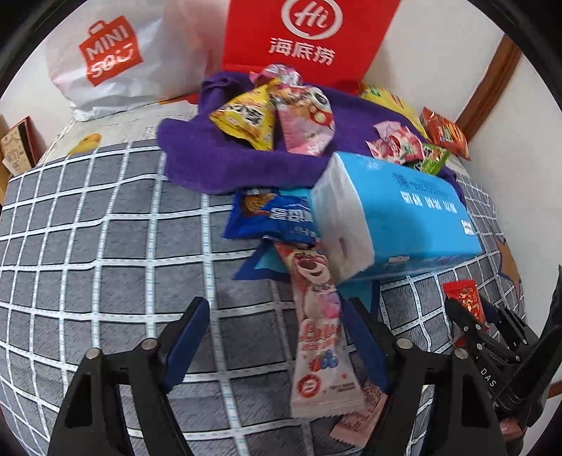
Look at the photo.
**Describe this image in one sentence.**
A wrist-camera view shows black gripper fingers over a dark checked cloth, with colorful packets, a blue box, a purple cloth and red and white bags with Chinese writing.

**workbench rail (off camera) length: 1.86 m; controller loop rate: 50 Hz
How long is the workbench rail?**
The workbench rail is 1.86 m long.

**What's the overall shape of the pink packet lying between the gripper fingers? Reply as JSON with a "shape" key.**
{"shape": "long and narrow"}

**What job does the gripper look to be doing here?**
It seems to be picking up or sorting small packets on a cloth-covered table.

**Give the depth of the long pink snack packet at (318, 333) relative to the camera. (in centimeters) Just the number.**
11.0

